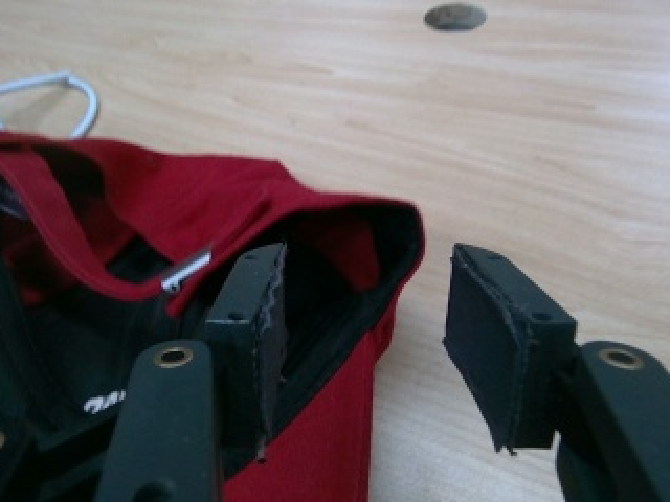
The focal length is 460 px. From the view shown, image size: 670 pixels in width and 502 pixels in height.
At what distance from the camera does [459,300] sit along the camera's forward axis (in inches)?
3.75

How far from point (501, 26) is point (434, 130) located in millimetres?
140

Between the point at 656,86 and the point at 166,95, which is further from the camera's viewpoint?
the point at 166,95

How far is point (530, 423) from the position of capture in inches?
2.94

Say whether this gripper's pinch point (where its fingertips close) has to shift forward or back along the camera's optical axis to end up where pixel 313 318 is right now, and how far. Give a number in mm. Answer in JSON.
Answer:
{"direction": "forward", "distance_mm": 75}

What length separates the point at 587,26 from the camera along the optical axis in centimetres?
34.1

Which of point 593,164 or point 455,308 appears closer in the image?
point 455,308

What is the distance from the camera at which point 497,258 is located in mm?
95

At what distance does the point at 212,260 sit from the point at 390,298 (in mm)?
64

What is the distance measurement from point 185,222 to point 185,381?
0.559 ft

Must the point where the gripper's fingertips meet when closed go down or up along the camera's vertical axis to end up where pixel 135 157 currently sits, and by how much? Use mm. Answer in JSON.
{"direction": "up", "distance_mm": 54}

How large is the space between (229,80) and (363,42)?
109 mm

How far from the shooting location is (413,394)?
18.1 centimetres

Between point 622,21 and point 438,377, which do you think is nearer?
point 438,377

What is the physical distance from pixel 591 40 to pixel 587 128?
0.104 meters

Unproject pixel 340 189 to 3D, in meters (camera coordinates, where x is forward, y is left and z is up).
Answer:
(0.257, -0.003, 0.035)

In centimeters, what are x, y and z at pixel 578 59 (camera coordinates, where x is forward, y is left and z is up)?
(31.4, -16.8, 13.2)

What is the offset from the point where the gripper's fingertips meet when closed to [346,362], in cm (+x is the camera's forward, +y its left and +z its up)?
(4.9, 0.3, -3.3)

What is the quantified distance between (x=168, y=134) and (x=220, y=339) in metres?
0.270

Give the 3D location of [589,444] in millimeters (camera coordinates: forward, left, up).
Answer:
(63, -35, -27)

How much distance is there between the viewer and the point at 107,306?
21.6 cm

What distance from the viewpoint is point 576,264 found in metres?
0.211

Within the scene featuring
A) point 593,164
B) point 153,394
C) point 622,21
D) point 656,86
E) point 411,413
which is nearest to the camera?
point 153,394

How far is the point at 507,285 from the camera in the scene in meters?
0.082

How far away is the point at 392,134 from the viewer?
28.3 cm

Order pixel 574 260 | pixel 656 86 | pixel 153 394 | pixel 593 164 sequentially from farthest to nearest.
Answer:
pixel 656 86 → pixel 593 164 → pixel 574 260 → pixel 153 394

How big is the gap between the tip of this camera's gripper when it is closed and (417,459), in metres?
0.091
